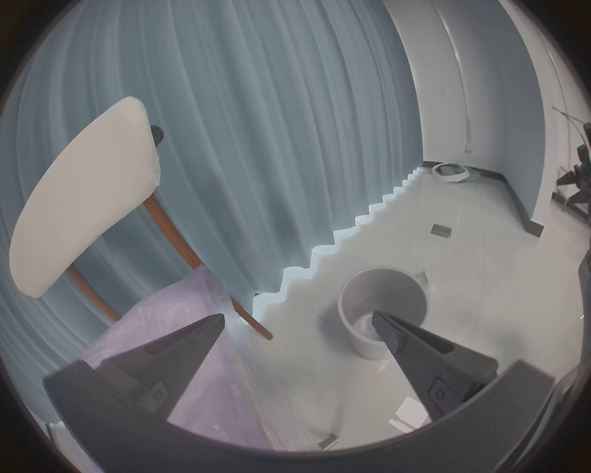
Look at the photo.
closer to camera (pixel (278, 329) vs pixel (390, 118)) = pixel (278, 329)
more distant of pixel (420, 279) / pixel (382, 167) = pixel (382, 167)
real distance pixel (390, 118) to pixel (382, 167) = 14.3 inches
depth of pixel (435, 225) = 30.4 inches
